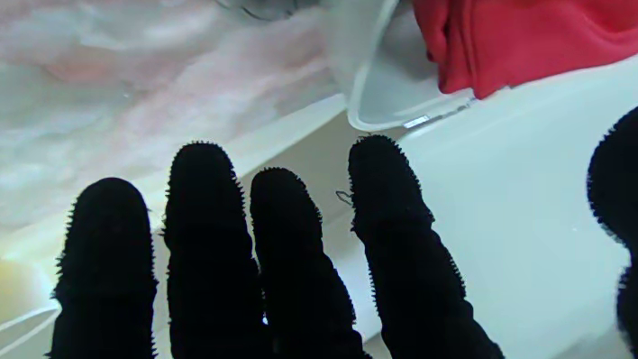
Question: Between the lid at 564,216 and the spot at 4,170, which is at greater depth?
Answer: The lid at 564,216

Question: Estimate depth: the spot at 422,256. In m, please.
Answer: 0.108 m

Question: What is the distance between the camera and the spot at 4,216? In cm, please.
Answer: 31.8 cm

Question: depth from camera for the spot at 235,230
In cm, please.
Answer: 10.8 cm

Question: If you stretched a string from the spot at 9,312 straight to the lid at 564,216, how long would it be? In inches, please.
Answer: 15.3 in

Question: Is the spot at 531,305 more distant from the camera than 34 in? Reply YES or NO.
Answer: NO

